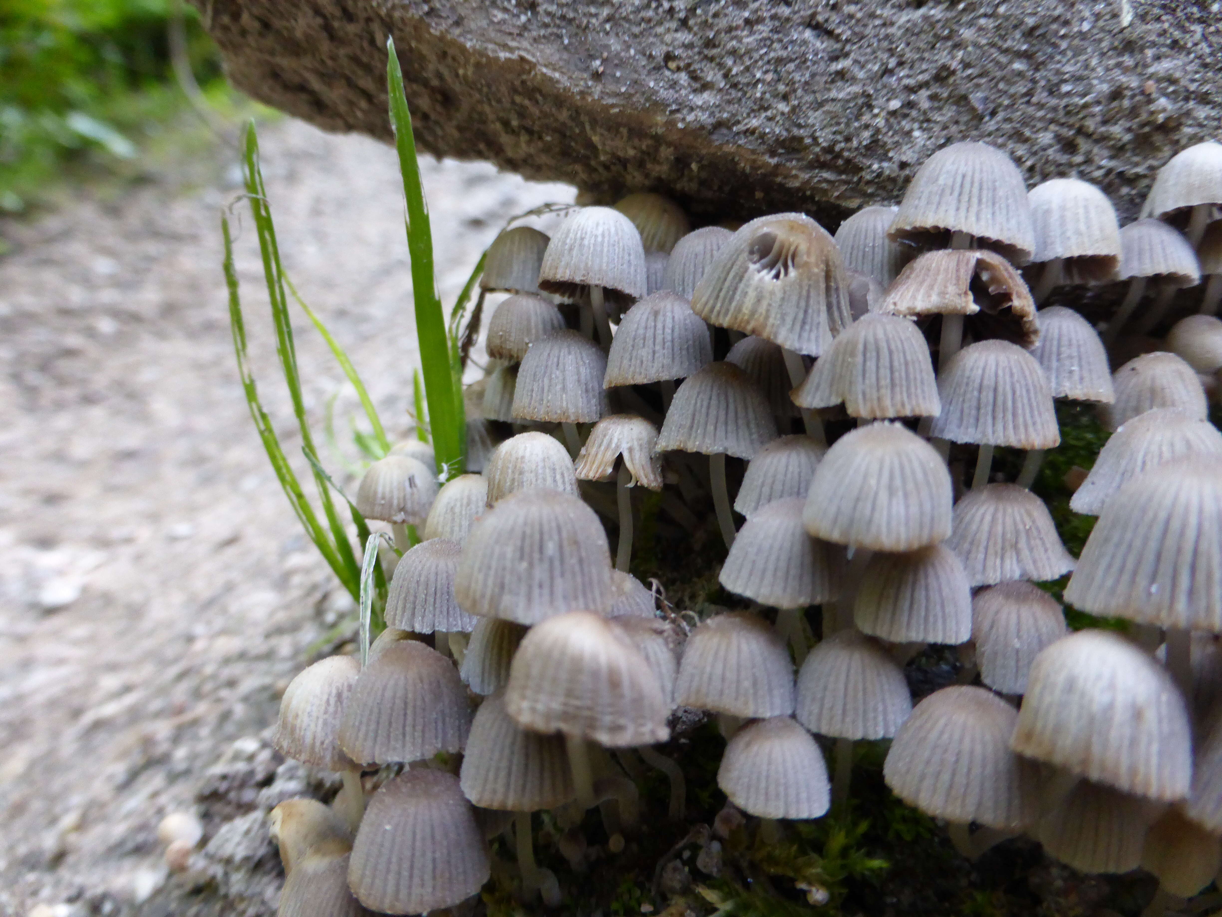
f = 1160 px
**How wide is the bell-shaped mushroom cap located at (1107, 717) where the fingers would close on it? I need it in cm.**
1.2 centimeters

